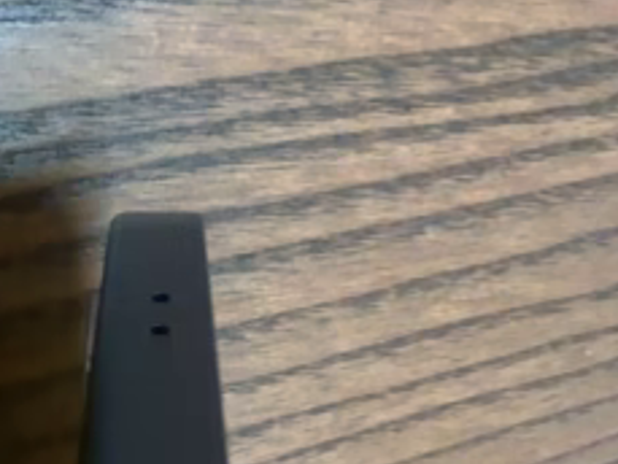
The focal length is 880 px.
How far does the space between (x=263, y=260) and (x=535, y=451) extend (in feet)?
0.236

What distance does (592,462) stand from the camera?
0.164 metres

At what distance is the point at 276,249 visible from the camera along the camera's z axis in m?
0.107

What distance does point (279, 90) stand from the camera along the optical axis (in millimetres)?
100

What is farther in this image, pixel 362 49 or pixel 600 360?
pixel 600 360

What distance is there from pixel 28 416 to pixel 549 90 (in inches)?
3.17

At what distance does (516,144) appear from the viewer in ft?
0.411

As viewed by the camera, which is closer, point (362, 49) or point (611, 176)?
point (362, 49)

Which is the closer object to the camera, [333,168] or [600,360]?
[333,168]

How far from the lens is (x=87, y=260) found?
0.093m

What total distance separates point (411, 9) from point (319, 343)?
0.140 ft

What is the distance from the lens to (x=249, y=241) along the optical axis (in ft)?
0.343

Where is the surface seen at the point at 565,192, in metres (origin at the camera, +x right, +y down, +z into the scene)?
(0.036, -0.005, 0.134)

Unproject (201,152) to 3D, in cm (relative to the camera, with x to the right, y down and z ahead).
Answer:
(-1.2, -0.9, 9.7)

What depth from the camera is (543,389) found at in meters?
0.148

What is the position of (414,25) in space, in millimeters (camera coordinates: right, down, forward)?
(12, -24, 109)

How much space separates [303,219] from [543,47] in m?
0.041

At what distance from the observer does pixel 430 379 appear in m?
0.131

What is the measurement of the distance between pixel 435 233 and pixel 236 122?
3.6 cm

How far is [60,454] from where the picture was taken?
0.099m
